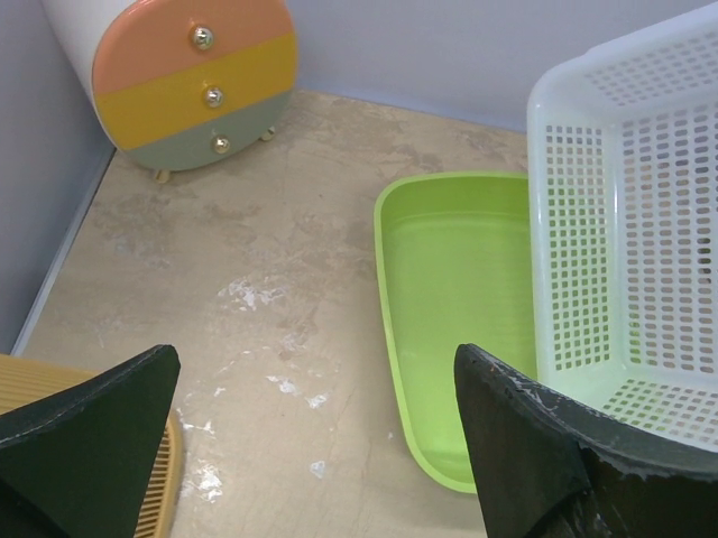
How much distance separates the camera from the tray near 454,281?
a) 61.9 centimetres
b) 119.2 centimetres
a
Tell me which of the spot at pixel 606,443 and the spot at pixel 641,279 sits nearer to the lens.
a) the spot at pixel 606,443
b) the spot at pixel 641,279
a
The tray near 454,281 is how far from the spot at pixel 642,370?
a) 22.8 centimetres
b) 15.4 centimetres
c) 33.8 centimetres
a
